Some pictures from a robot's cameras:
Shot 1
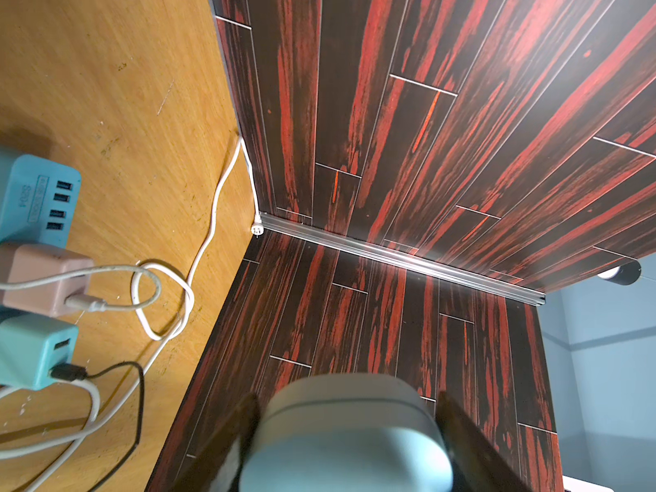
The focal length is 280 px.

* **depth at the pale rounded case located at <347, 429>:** 6.7 cm
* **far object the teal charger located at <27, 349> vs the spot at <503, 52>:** The spot at <503, 52>
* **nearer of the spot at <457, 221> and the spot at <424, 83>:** The spot at <424, 83>
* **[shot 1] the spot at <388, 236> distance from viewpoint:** 80.9 cm
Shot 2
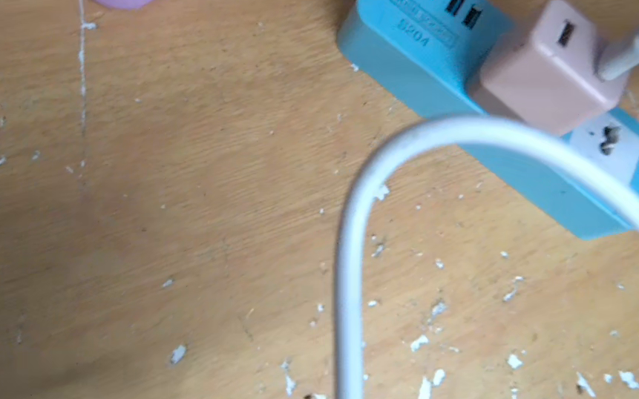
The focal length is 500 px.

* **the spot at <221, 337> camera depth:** 19.9 cm
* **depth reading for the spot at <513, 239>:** 23.7 cm
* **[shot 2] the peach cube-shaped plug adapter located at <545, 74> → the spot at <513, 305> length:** 10.5 cm
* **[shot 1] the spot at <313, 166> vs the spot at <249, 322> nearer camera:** The spot at <313, 166>
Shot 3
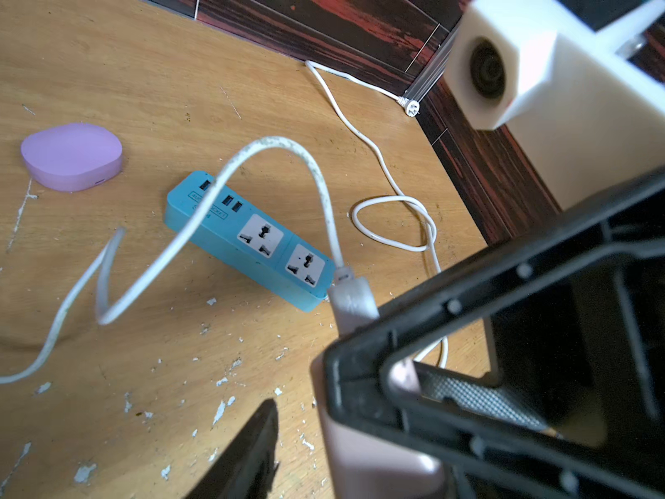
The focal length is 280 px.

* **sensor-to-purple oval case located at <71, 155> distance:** 22.6 cm
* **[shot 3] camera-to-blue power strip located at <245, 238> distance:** 25.6 cm
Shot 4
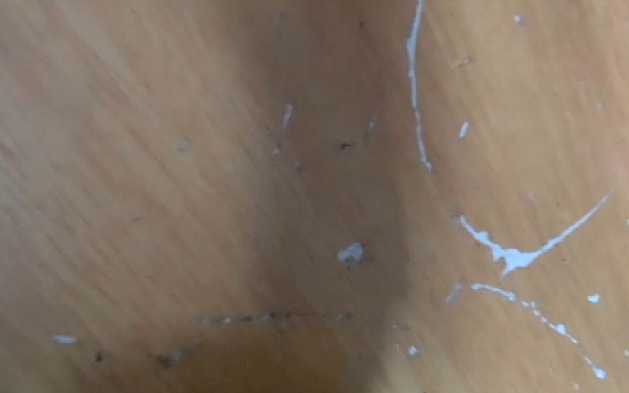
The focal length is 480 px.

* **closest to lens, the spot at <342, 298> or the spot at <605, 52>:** The spot at <342, 298>
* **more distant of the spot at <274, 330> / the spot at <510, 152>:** The spot at <510, 152>
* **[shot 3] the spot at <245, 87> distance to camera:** 40.5 cm
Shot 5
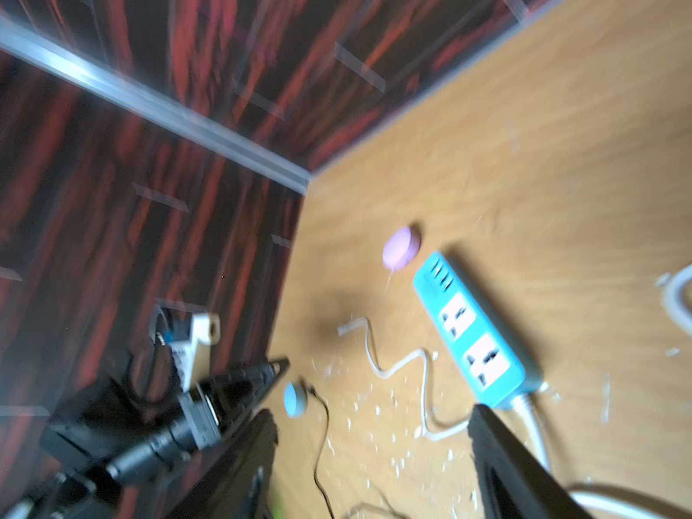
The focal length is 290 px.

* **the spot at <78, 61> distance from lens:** 64.8 cm
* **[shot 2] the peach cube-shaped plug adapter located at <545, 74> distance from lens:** 17.3 cm
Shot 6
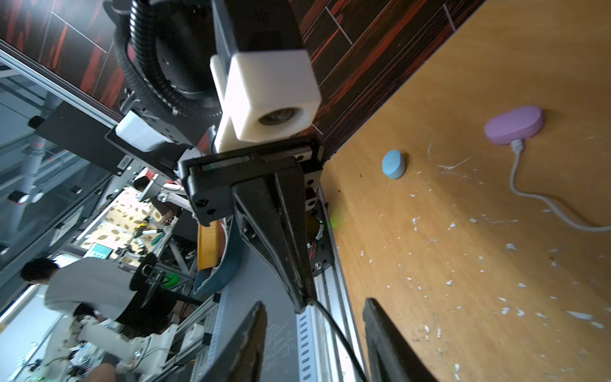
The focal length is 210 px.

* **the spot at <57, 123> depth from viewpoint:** 66.7 cm
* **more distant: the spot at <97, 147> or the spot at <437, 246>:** The spot at <97, 147>
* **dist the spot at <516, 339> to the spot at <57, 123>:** 114.2 cm
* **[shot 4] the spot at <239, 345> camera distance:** 10.4 cm
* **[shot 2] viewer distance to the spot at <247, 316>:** 20.2 cm
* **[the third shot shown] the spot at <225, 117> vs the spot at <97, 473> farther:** The spot at <225, 117>
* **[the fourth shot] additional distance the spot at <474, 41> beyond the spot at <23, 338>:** 3.3 cm
